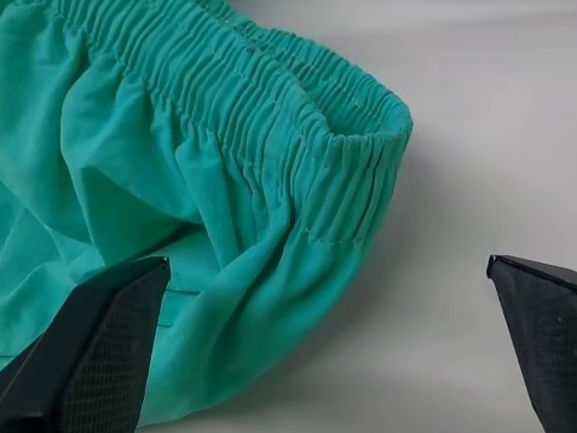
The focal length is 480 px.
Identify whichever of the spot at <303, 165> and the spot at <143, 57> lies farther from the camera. spot at <143, 57>
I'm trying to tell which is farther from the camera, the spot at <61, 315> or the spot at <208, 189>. spot at <208, 189>
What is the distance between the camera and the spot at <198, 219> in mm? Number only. 128
